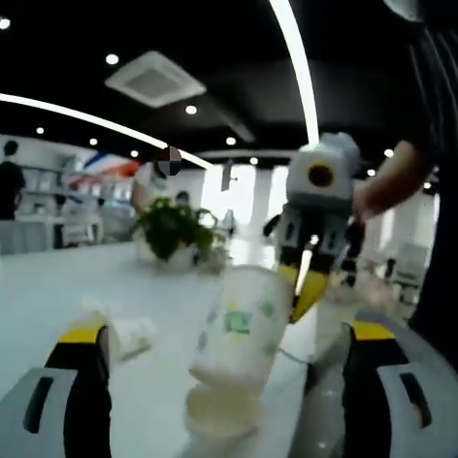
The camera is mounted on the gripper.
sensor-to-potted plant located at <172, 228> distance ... 75.4 cm
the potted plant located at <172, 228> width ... 33.8 cm
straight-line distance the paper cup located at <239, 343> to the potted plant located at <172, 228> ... 67.9 cm
